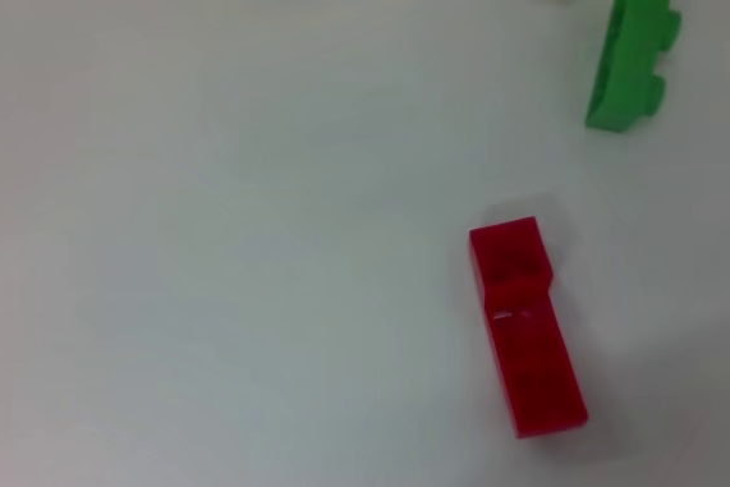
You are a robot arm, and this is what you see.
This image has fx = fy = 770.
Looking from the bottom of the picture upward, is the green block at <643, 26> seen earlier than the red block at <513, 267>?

no

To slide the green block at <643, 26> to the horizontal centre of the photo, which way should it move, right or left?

left

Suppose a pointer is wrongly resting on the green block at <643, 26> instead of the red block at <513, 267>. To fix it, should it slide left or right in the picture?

left

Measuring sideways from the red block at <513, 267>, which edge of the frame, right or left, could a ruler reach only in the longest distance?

left

